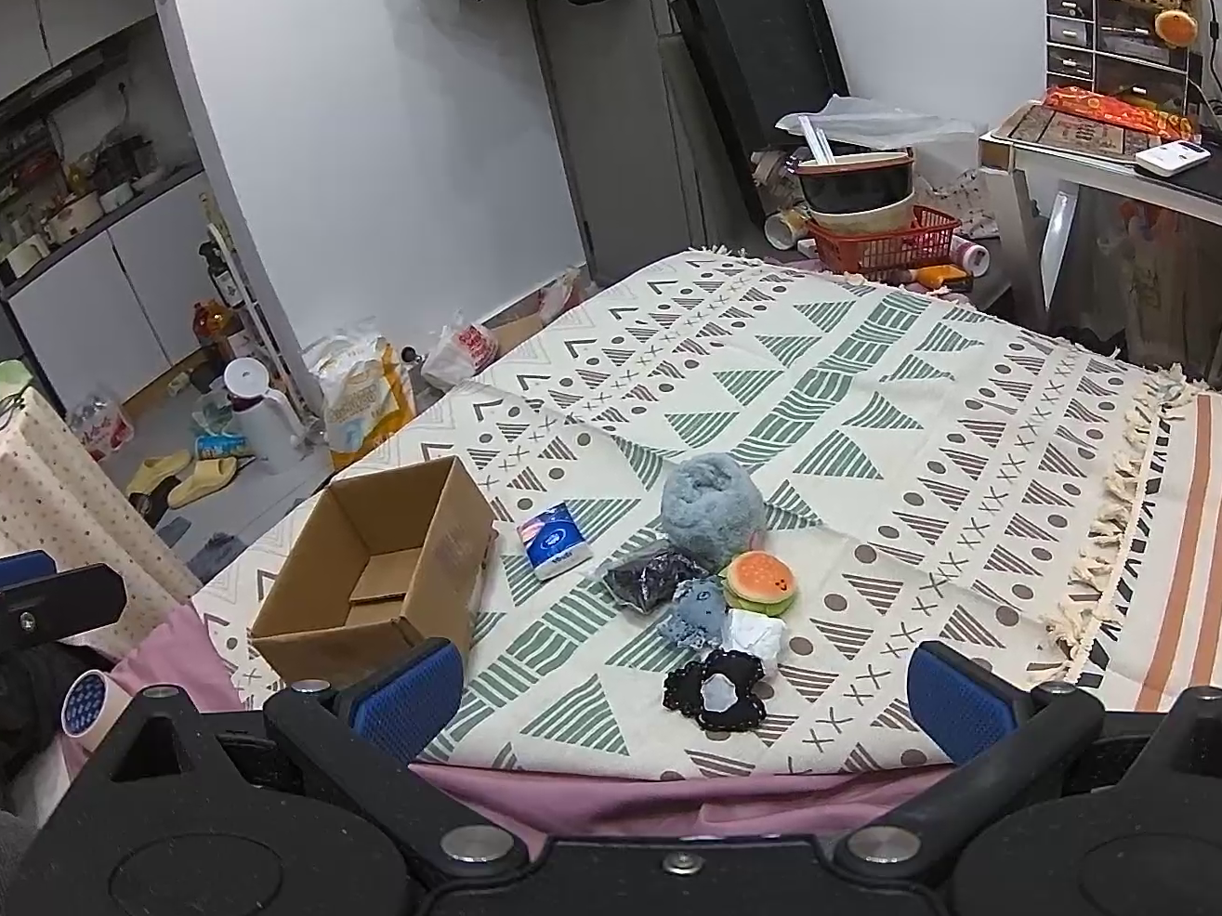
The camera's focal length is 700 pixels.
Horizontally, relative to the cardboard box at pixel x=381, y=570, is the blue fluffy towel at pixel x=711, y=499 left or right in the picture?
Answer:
Right.
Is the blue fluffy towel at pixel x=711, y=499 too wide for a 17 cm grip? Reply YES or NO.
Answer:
NO.
